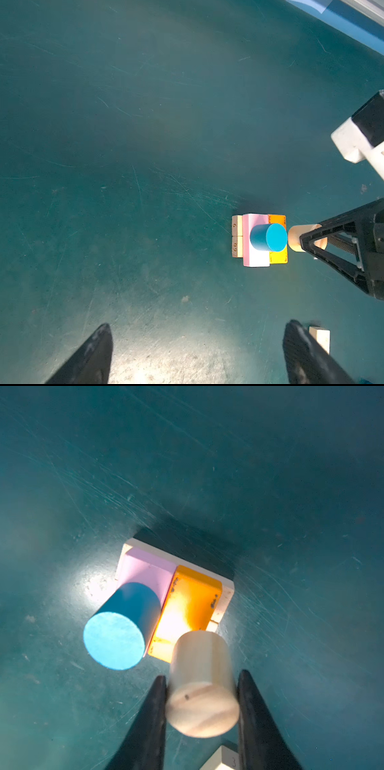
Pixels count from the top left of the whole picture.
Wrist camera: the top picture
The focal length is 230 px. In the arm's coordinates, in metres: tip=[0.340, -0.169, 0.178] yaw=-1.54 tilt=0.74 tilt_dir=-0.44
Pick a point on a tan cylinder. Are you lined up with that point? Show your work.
Tan cylinder: at (295, 237)
Where the gripper would land if lowered vertically: (137, 275)
Error right in the image ≈ 0.168 m
Error up in the image ≈ 0.037 m
Image right, in the arm's axes = (cos(yaw), sin(yaw)) = (cos(-1.54), sin(-1.54)) = (0.031, -1.000)
Image up, in the arm's axes = (-sin(yaw), cos(yaw)) = (1.000, 0.031)
Move = error right × image right + error up × image up = 0.168 × (0.031, -1.000) + 0.037 × (1.000, 0.031) = (0.042, -0.167) m
Goal = tip + move = (0.340, -0.169) + (0.042, -0.167) = (0.382, -0.336) m
Length of the move = √(0.042² + (-0.167)²) = 0.172 m
Lined up (within 0.02 m)? 0.172 ≥ 0.02, so no
